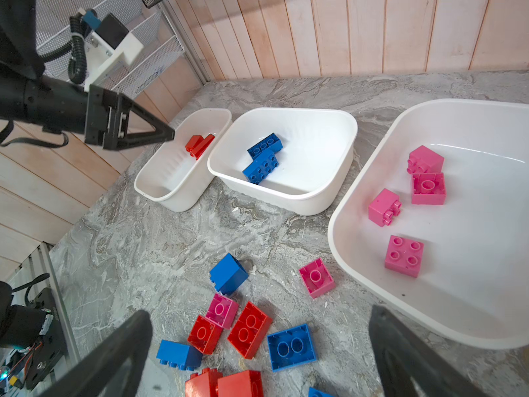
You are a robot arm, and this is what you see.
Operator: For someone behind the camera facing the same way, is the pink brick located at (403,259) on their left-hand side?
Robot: No
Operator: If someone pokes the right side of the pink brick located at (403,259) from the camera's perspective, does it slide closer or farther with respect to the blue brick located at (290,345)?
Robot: Closer
